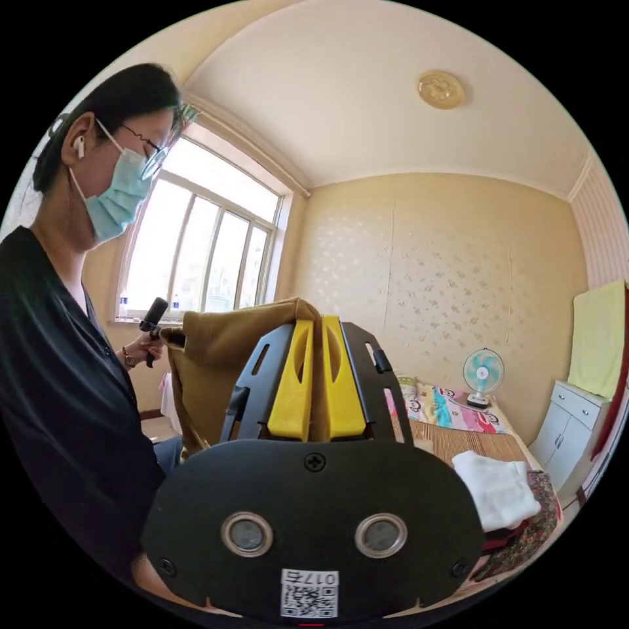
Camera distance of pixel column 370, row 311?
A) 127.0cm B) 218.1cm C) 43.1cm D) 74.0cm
B) 218.1cm
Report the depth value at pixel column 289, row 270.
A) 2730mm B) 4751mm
A) 2730mm
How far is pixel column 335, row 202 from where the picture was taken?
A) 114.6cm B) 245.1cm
B) 245.1cm
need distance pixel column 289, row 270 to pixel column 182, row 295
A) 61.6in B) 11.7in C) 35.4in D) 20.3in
A) 61.6in
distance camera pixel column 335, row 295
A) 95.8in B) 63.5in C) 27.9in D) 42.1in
A) 95.8in
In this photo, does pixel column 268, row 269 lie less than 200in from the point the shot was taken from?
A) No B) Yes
B) Yes
